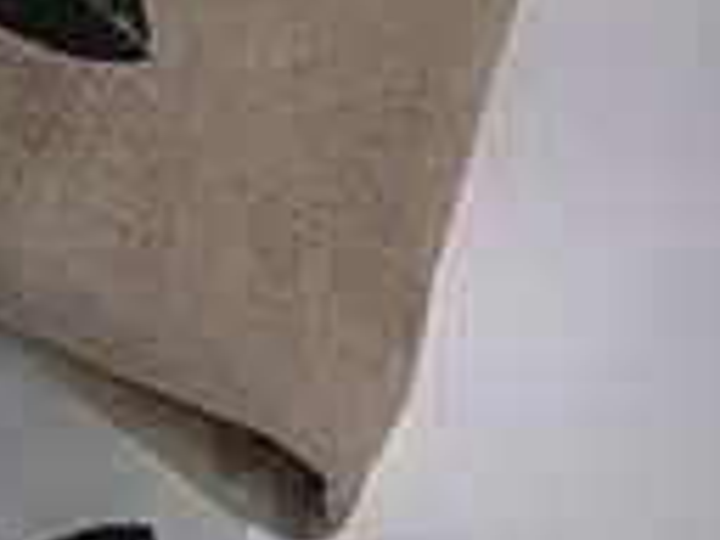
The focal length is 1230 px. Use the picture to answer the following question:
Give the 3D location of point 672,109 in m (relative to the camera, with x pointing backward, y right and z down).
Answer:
(-0.515, 0.135, -0.070)

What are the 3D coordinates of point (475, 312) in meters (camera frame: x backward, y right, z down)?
(-0.371, 0.036, 0.013)

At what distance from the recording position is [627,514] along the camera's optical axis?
39.8cm

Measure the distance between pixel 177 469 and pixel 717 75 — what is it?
384 mm

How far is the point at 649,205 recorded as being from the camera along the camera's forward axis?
47.4cm

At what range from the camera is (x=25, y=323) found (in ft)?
0.806

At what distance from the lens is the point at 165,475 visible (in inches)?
10.67

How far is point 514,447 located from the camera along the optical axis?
14.35 inches

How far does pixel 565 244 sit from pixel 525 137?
1.56 inches

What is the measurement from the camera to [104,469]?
0.259 meters

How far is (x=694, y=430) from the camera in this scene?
1.467 ft

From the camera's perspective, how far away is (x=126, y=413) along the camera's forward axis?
0.258 m

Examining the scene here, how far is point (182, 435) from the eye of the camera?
0.263 m

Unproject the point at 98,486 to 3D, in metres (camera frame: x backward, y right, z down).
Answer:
(-0.257, -0.050, 0.043)
